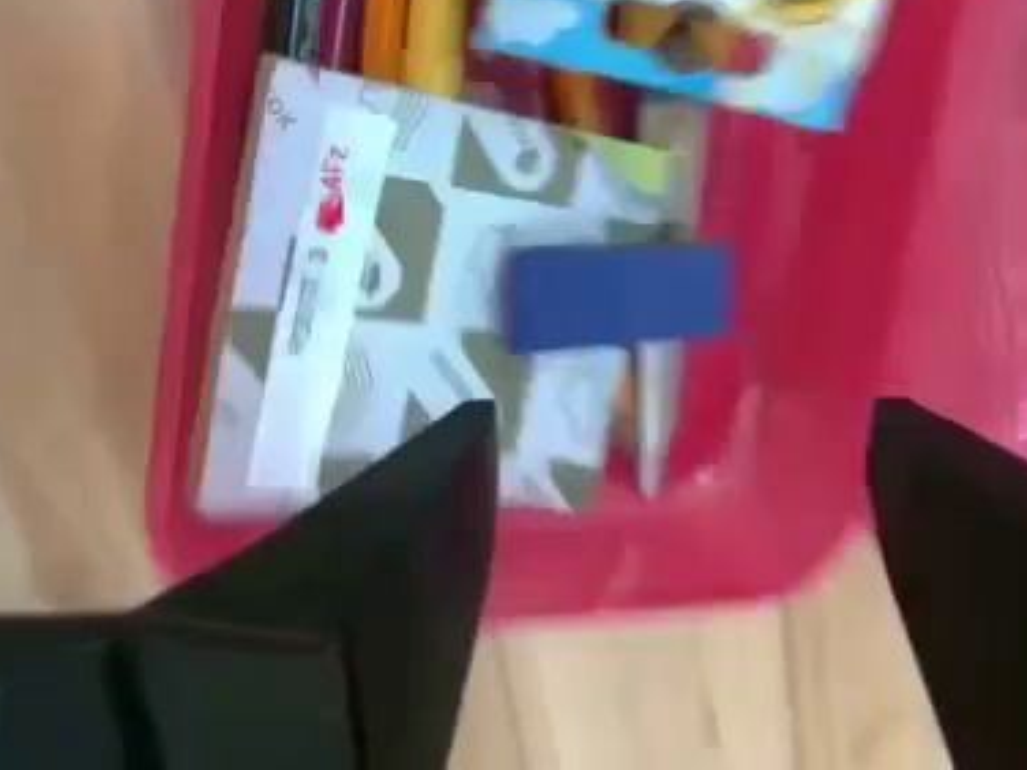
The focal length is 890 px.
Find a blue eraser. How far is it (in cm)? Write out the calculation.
Location: (591, 293)
Edges: (615, 246), (619, 344)
Apparent span = √((619 − 615)² + (344 − 246)²) = 98 px
Real span ≈ 1.9 cm
Distance = focal length × real span / apparent span = 890 × 1.9 / 98 = 17.3 cm
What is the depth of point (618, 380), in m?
0.181
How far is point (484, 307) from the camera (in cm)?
15.3
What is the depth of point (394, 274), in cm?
14.4
